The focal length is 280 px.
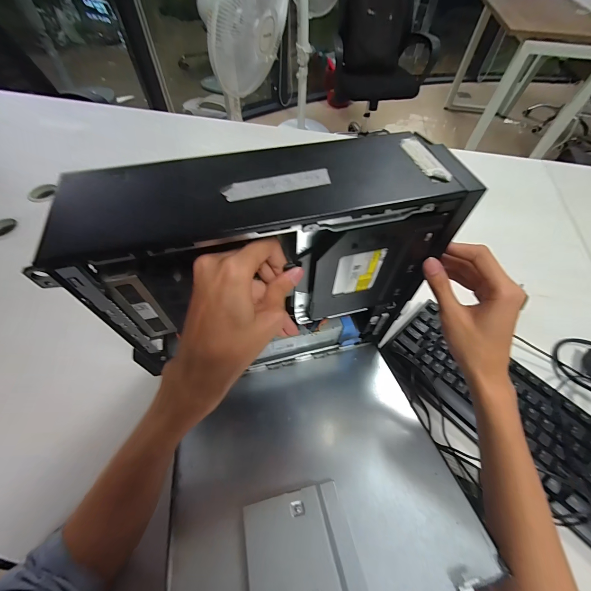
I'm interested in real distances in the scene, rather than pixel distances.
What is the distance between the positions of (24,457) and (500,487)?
0.528m

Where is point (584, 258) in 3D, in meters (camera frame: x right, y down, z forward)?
(0.576, -0.073, 0.556)

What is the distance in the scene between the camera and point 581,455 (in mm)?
345

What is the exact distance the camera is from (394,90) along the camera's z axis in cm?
152.1

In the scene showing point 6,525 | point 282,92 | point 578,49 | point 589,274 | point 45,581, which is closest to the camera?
point 45,581

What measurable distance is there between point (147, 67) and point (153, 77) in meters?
0.048

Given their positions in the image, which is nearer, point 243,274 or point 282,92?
point 243,274

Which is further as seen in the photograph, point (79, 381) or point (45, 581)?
point (79, 381)

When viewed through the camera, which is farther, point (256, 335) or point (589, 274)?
point (589, 274)

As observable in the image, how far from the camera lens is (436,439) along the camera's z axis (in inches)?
14.79

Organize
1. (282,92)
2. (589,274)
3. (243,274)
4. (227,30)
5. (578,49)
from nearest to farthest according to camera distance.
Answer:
1. (243,274)
2. (589,274)
3. (227,30)
4. (578,49)
5. (282,92)

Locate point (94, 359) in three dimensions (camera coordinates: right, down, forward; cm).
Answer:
(-28.9, 9.2, 40.1)

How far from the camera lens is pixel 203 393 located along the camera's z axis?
0.665 ft

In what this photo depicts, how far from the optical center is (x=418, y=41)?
134.9cm

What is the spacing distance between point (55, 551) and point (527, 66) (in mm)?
2702

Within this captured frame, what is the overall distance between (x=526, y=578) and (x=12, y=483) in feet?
1.796

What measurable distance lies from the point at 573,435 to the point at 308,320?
373mm

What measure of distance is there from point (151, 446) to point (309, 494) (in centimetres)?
16.6

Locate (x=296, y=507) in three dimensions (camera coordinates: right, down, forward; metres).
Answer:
(0.001, 0.208, 0.274)

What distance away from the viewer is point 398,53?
56.13 inches

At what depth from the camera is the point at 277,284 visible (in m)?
0.244

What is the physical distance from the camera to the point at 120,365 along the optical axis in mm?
441

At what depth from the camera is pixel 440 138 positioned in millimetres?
2151
